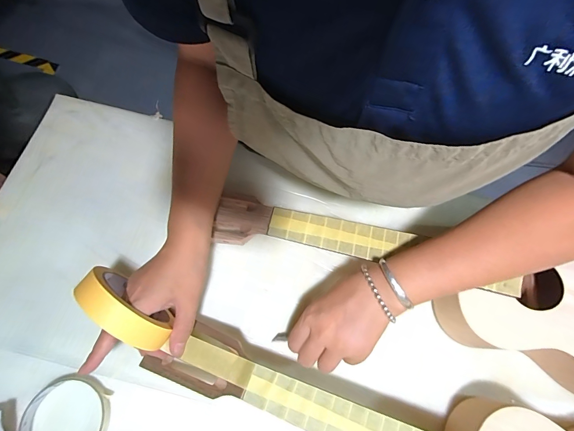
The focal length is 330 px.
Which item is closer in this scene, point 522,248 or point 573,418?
point 522,248

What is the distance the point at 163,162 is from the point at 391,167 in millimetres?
339

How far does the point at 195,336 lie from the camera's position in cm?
33.6

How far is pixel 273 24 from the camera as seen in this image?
16.8 centimetres

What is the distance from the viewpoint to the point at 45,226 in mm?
418

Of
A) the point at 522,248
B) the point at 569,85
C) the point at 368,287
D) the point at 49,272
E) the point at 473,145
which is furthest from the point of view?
the point at 49,272

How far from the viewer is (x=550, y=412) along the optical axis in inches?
14.17

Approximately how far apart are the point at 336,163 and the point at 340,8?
0.094 m

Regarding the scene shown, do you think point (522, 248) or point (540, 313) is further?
point (540, 313)

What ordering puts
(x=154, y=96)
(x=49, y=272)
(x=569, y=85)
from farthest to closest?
1. (x=154, y=96)
2. (x=49, y=272)
3. (x=569, y=85)

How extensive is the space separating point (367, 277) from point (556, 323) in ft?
0.655

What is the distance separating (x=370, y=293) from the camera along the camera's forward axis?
1.030ft

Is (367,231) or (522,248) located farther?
(367,231)

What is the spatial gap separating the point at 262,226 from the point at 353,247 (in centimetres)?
10.3

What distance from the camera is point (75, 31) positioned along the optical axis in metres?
1.408

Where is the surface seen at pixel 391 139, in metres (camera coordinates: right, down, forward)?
(0.058, -0.043, 0.186)

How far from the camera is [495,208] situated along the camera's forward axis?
283mm

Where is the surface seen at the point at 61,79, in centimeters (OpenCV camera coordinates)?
(-90.0, -54.3, 132.2)

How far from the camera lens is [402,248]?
35.7 centimetres

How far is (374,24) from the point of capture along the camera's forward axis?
0.478ft

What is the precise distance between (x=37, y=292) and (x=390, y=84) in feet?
1.454

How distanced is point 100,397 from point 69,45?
1.543 metres

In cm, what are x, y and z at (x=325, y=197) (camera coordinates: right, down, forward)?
(5.2, -2.4, 44.8)
